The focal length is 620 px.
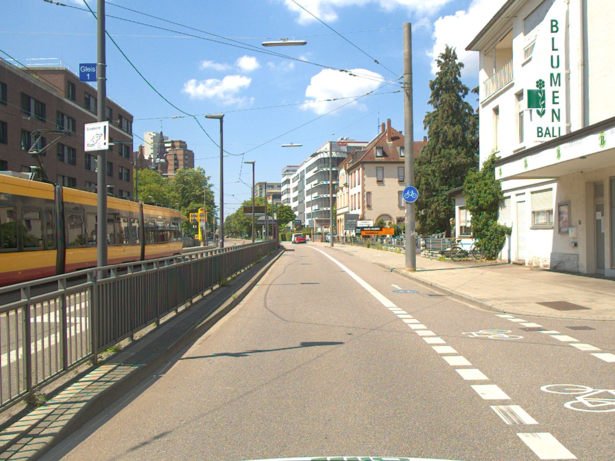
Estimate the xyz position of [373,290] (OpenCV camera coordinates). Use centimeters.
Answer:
(182, 160, 1722)

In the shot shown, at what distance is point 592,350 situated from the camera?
25.0 ft

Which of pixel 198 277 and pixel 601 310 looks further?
pixel 198 277

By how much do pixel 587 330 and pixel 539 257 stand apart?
14388mm

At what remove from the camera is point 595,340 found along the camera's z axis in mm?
8272

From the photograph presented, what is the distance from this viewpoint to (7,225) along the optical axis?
17855mm

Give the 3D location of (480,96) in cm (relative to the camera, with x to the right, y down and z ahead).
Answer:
(845, -622, 3000)

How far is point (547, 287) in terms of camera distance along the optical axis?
15.8m

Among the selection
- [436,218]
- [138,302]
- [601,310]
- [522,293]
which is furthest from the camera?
[436,218]

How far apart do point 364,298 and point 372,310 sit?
3040 mm

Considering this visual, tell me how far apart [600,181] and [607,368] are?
535 inches

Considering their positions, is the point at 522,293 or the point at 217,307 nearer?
the point at 217,307

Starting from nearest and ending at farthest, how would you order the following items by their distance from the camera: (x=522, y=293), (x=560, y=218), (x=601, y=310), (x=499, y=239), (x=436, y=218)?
(x=601, y=310)
(x=522, y=293)
(x=560, y=218)
(x=499, y=239)
(x=436, y=218)

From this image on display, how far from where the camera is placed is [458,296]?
15153mm

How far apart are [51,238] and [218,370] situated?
1602 centimetres

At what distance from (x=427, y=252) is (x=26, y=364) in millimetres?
30116

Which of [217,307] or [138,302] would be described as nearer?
[138,302]

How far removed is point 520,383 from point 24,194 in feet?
55.3

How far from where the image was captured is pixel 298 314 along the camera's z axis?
38.3ft

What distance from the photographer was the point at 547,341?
829 cm

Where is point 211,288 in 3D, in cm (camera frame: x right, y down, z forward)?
(-225, 129, 1459)

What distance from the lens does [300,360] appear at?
7.34 m

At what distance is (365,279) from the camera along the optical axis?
21.3 metres
